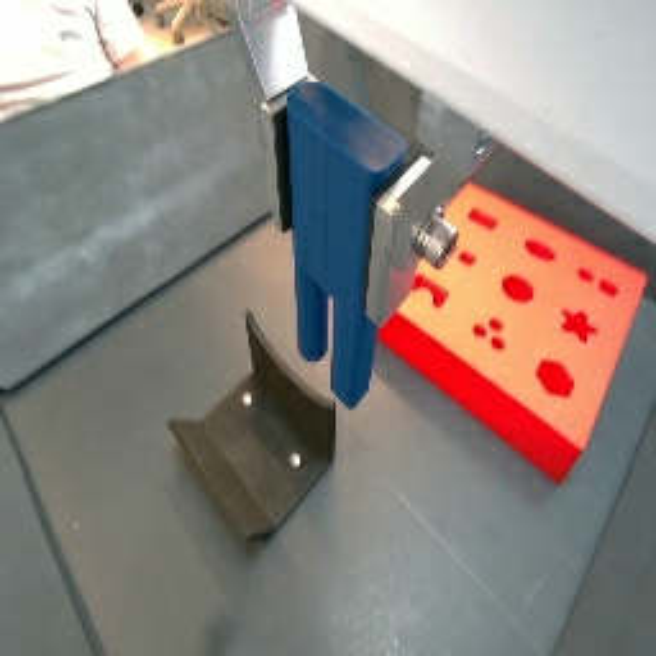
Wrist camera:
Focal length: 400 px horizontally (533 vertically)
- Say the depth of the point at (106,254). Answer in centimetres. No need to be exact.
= 49
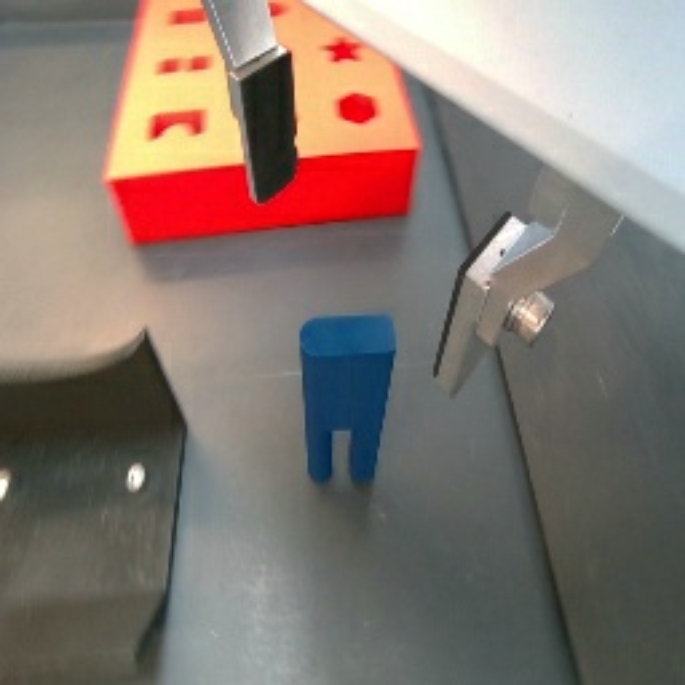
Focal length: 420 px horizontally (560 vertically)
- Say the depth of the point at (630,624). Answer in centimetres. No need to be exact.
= 19
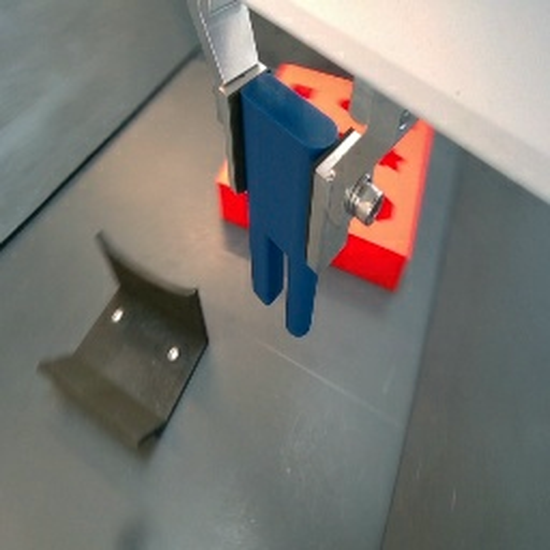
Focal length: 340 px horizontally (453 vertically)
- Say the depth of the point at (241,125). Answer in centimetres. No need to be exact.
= 13
